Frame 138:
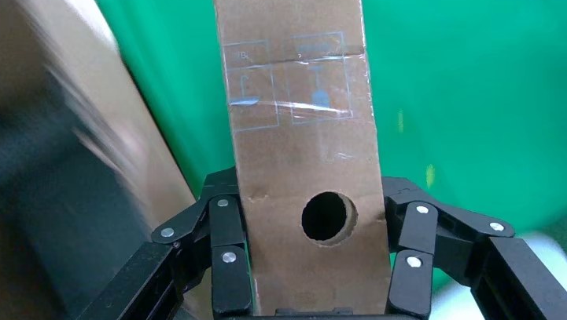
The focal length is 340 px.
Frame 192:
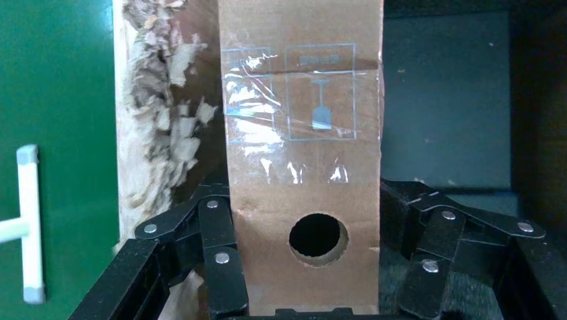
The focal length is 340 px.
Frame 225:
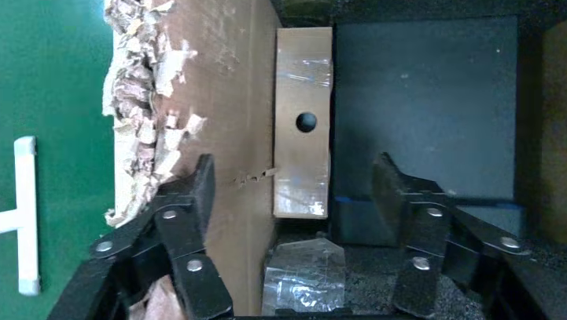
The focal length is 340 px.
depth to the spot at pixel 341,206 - 0.323 m
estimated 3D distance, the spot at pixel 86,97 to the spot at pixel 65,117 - 0.033 m
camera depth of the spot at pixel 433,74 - 0.305 m
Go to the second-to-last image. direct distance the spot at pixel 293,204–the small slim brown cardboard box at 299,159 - 0.017 m
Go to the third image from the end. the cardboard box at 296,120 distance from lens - 0.123 m
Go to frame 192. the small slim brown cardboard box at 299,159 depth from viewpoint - 0.121 m
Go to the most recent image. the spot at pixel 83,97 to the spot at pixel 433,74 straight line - 0.336 m
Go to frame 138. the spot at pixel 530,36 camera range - 0.468 m
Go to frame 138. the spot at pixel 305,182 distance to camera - 0.125 m
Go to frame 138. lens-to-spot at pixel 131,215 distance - 0.413 m
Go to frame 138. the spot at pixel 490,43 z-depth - 0.458 m
